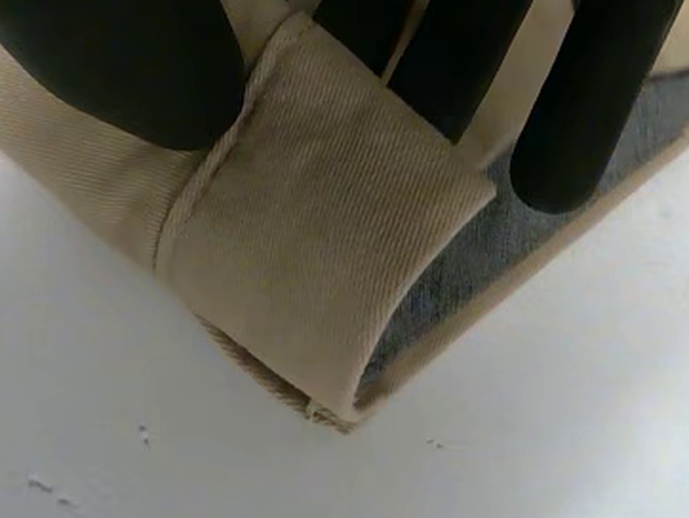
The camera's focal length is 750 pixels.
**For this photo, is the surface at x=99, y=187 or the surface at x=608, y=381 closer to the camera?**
surface at x=99, y=187

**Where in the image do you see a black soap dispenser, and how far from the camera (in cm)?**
Black soap dispenser not visible.

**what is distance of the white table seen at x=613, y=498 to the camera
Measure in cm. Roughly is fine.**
15

